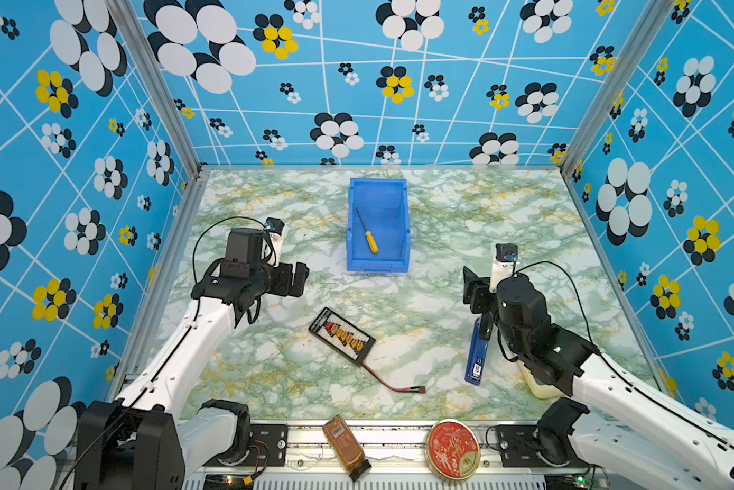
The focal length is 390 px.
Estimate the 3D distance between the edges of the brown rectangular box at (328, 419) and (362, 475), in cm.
10.9
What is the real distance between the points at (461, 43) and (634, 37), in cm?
39.9
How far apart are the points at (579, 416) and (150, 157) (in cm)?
110.0
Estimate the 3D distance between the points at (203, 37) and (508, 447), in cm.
111.1
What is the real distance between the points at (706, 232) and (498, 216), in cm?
44.3
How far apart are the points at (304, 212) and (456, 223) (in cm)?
43.4
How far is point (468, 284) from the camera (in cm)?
73.2
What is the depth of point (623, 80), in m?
0.98
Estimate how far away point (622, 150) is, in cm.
100.2
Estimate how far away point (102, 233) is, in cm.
84.2
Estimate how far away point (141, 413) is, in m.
0.42
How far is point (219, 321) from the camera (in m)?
0.55
